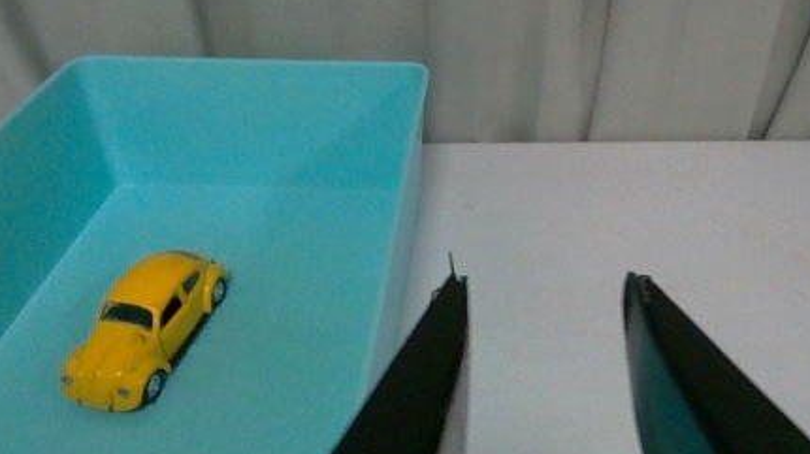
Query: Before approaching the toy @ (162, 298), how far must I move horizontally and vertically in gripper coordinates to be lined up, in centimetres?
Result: 16.9 cm to the left; 21.0 cm down
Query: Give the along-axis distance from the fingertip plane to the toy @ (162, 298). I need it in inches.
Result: 8.7 in
